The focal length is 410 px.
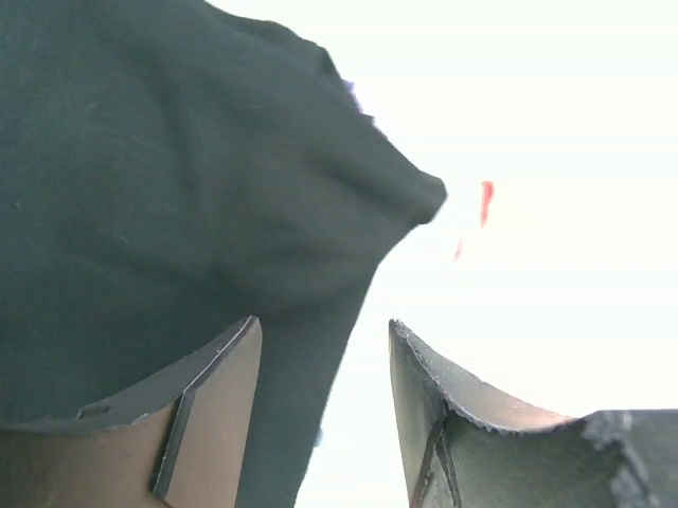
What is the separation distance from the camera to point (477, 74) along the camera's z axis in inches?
10.52

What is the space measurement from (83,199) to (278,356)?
0.11 meters

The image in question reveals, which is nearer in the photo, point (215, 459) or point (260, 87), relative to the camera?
point (215, 459)

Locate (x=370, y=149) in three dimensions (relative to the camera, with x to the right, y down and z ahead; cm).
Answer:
(1.3, -5.6, 21.6)

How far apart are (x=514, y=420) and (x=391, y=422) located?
20.1 cm

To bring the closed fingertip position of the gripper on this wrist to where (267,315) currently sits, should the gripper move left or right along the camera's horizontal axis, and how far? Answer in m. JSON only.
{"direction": "left", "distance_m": 0.030}

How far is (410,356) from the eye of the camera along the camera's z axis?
104mm

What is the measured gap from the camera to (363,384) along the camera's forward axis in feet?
0.80

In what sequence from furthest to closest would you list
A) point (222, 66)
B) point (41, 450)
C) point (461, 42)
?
1. point (461, 42)
2. point (222, 66)
3. point (41, 450)

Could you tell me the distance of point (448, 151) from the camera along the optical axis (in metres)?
0.27

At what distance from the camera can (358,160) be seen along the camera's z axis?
213 millimetres

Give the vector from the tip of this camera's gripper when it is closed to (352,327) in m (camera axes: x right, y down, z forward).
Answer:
(0.012, 0.013, 0.074)

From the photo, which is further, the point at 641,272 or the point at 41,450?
the point at 641,272

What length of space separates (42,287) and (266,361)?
102 millimetres

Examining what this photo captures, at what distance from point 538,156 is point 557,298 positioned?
10.5 centimetres

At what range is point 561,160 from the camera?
0.30 m

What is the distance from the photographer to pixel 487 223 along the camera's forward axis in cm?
27.9

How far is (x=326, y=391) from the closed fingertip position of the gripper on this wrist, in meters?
0.08

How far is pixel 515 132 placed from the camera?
289mm

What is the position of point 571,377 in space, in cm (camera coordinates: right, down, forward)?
(16.7, 8.9, 30.2)

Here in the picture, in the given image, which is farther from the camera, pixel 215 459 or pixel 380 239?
pixel 380 239

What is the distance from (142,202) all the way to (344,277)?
10.1cm

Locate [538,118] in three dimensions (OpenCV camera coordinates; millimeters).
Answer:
(133, -96, 283)

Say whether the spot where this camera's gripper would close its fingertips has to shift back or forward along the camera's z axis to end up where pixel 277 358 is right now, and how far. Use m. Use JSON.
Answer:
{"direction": "forward", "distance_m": 0.053}

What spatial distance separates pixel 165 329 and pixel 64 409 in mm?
52

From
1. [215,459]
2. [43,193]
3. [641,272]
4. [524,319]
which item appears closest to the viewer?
[215,459]

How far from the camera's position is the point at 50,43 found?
182 millimetres
